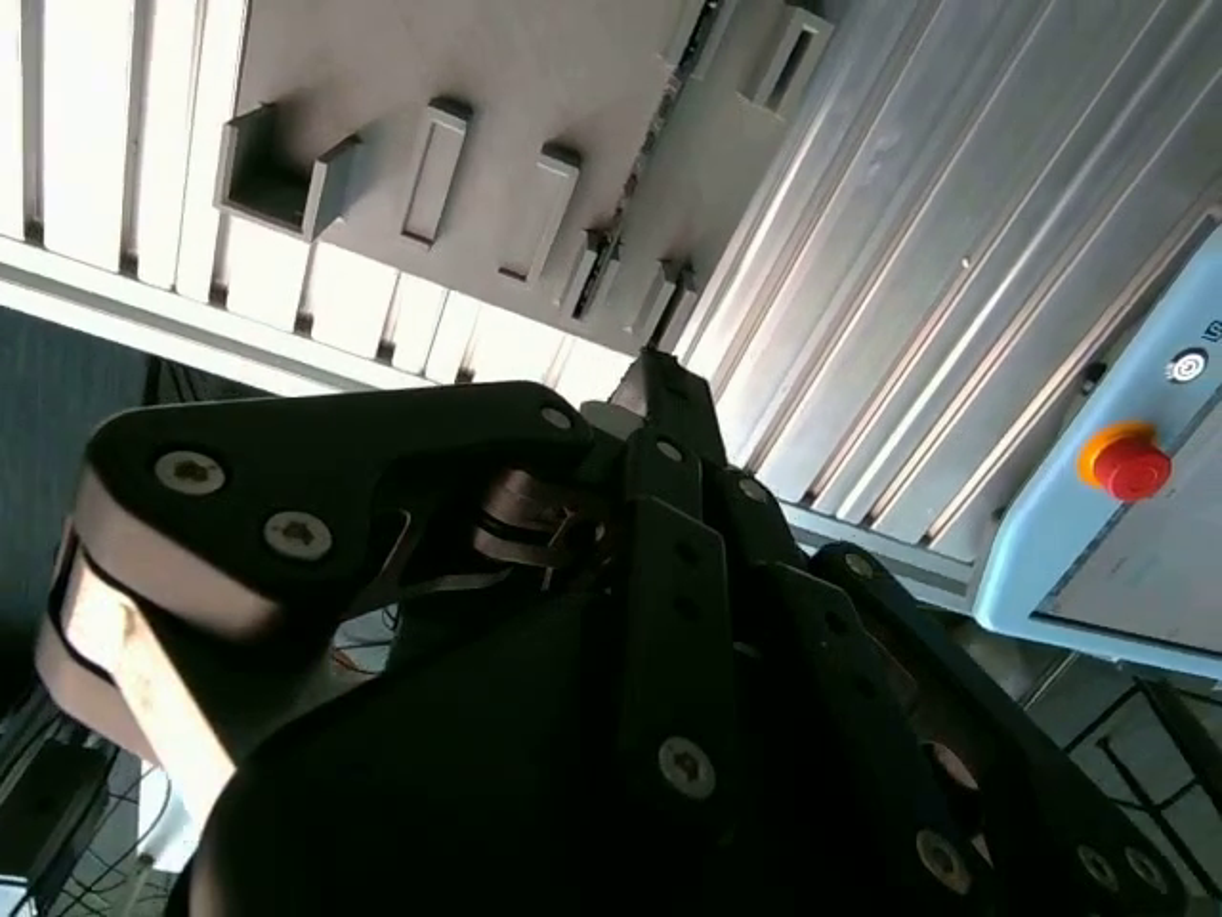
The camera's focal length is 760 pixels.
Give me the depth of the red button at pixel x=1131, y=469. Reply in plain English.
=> 13.4 in from the camera.
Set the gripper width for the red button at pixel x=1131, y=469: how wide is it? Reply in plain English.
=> Just about 1.1 in.
